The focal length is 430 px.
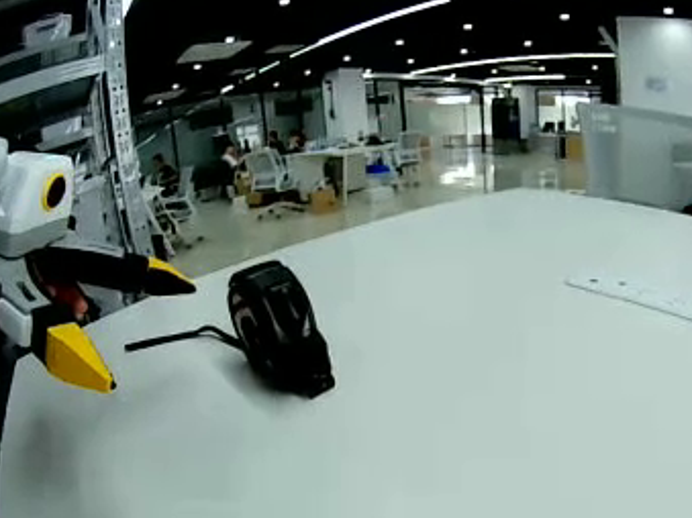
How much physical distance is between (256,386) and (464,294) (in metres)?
0.229

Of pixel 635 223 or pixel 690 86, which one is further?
pixel 690 86

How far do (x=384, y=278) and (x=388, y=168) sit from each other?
484.7 centimetres

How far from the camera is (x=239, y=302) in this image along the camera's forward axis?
327 mm

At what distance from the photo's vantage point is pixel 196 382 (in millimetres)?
337

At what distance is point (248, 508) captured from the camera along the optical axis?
0.654 feet

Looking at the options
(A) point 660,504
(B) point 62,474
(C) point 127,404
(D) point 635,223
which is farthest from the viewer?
(D) point 635,223

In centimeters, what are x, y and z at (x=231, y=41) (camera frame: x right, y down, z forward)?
(-154.6, -284.0, 498.5)

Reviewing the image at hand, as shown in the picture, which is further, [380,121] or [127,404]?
[380,121]

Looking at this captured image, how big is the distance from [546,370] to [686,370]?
0.384 feet

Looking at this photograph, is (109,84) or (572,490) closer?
(572,490)

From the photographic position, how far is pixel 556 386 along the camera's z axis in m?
0.258

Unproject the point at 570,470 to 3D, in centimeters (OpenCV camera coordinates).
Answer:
(11.8, 11.0, 18.6)

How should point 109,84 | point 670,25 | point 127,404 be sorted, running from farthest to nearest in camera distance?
point 670,25, point 109,84, point 127,404

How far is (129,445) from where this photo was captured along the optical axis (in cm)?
26.5

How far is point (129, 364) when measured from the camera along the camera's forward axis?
396mm

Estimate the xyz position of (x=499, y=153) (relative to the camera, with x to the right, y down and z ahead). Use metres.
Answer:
(1.888, -1.387, 5.152)

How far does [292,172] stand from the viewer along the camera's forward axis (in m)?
5.370

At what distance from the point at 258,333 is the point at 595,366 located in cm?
25.3

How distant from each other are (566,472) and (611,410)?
0.066 m

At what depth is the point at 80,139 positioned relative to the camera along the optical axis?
1862 mm

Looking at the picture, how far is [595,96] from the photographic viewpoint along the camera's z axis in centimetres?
486.4

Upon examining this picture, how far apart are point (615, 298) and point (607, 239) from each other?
0.755 ft
